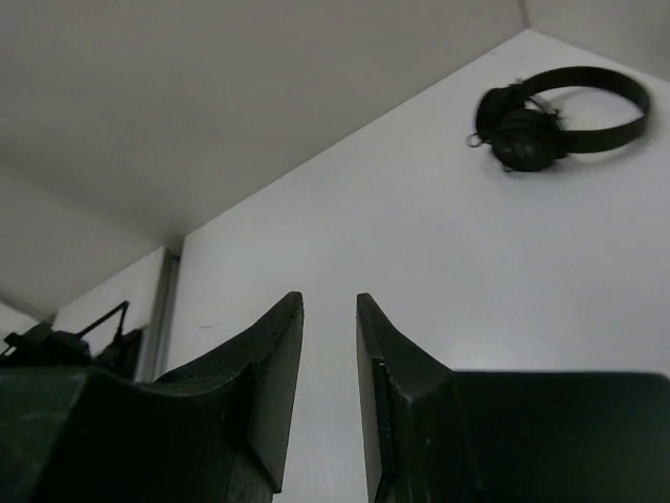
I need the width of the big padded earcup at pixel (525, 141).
Approx. 68 mm
